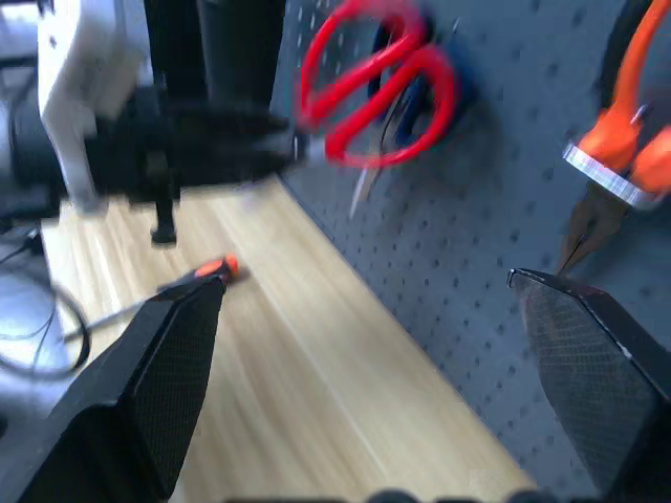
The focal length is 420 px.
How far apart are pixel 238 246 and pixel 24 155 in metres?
0.302

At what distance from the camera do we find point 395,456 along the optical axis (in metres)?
0.326

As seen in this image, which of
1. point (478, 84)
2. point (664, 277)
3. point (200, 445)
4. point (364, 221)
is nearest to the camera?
point (664, 277)

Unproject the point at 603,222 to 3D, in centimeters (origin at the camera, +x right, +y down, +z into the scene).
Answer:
(13.8, -1.5, 20.7)

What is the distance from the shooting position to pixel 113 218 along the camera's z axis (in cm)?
49.1

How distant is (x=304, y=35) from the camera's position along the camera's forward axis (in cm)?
38.7

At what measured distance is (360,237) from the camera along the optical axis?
1.398ft

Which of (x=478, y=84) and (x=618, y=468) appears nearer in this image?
(x=618, y=468)

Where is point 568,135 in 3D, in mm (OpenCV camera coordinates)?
(122, -60, 210)

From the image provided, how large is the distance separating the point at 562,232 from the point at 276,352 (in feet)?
0.837

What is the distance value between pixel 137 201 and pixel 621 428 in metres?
0.209

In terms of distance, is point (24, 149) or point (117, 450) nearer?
point (117, 450)

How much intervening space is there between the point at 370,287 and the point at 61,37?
1.151 ft

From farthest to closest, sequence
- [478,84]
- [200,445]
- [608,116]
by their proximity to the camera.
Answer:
[200,445] → [478,84] → [608,116]

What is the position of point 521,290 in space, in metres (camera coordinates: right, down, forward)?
(0.047, 0.010, 0.102)

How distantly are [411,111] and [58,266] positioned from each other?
0.394 metres

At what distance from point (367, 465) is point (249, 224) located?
29.6 centimetres

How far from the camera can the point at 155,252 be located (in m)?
0.456

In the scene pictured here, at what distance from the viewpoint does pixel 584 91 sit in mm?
197

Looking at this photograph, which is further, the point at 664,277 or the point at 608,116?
the point at 664,277

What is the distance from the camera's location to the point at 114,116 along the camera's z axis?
173 mm

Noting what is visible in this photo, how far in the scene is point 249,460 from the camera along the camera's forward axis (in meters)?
0.315

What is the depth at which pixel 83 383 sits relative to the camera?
6.4cm
